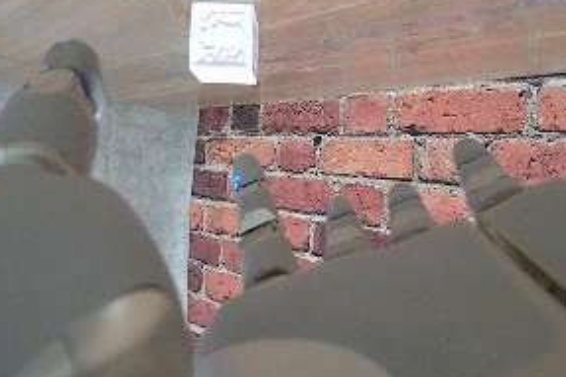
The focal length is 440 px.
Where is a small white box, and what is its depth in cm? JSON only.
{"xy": [223, 20], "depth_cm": 36.5}
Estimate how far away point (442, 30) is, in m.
0.409
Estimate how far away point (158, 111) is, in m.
1.035
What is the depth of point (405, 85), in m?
0.672
